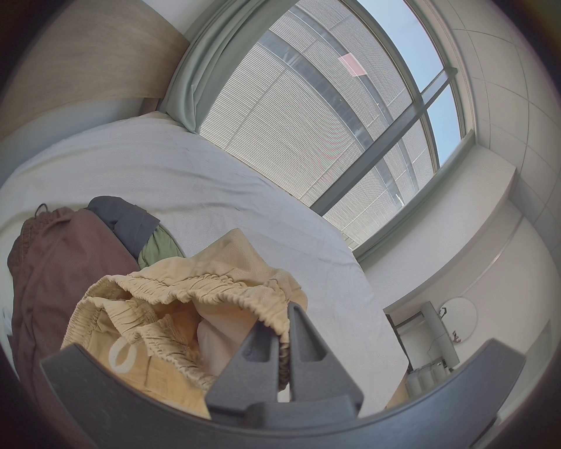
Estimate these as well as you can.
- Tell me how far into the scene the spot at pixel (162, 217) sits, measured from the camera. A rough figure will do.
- 32 centimeters
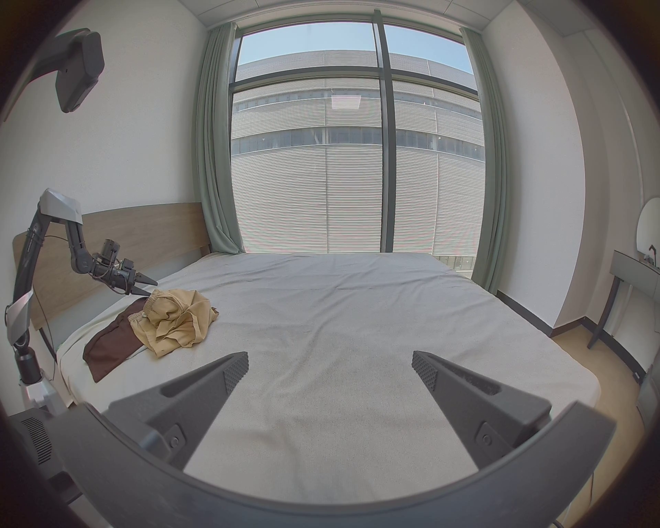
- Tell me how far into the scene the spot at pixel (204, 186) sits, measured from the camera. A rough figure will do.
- 123 centimeters
